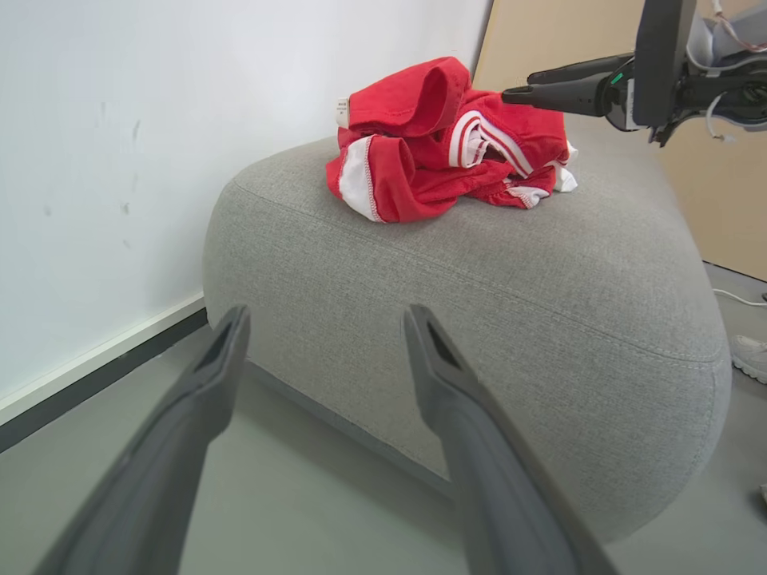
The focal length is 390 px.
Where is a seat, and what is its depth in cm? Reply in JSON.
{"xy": [492, 319], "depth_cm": 32.9}
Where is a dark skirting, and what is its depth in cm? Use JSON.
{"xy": [13, 431], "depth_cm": 46.3}
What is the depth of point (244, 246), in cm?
42.8
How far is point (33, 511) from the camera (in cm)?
41.4
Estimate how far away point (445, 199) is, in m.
0.38
